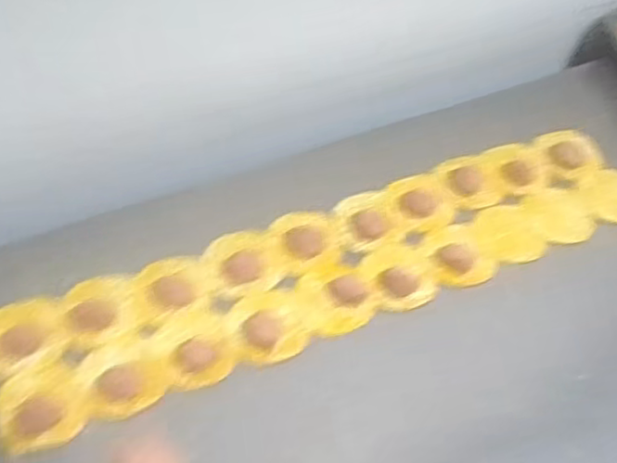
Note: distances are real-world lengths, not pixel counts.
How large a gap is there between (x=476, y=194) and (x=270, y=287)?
0.881ft

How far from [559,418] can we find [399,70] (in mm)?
604

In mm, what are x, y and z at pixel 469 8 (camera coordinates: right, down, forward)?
(240, -333, 976)

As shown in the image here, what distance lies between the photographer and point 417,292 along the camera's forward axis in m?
0.69

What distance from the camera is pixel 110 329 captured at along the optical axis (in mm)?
657

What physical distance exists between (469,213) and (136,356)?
15.45 inches

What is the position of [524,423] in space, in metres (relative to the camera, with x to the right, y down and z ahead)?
(0.211, 0.188, 0.632)

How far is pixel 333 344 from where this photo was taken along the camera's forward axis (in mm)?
660

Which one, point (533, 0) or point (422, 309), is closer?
point (422, 309)

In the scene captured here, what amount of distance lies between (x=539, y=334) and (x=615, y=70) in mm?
490

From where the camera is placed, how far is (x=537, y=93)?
0.99 metres

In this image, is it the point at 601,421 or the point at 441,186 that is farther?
the point at 441,186

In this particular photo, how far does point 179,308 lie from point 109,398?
109 millimetres

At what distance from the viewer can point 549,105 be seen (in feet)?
3.24

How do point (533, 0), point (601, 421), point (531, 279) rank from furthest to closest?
1. point (533, 0)
2. point (531, 279)
3. point (601, 421)

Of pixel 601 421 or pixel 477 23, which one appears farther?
pixel 477 23

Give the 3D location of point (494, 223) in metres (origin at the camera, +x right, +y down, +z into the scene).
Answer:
(0.213, -0.010, 0.742)

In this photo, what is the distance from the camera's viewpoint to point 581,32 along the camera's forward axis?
0.93 meters

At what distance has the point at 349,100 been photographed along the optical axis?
3.434ft

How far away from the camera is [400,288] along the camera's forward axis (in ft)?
2.26

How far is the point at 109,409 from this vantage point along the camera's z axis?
0.61 meters

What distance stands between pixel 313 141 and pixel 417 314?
45.8 centimetres

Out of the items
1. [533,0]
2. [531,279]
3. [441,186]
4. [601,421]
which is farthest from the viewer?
[533,0]
